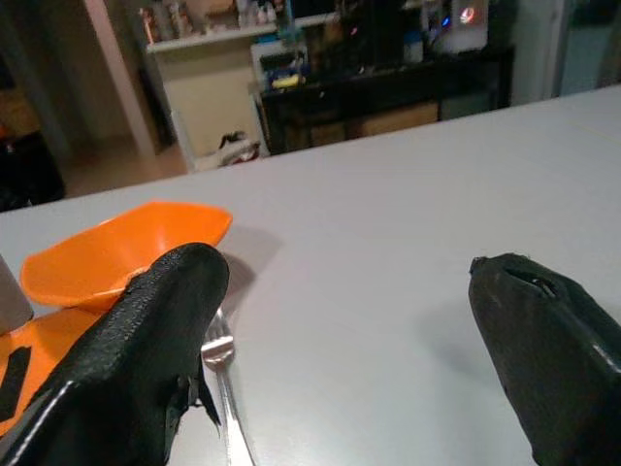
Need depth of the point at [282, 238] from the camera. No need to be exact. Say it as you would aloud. forty-six centimetres
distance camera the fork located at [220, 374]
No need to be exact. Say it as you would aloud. twenty-nine centimetres
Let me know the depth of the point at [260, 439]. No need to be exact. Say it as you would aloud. twenty-four centimetres
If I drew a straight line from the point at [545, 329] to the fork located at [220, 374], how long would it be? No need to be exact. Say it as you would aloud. twenty-six centimetres
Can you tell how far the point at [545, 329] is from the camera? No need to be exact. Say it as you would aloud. seven centimetres
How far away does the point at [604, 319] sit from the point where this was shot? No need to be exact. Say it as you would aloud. six centimetres
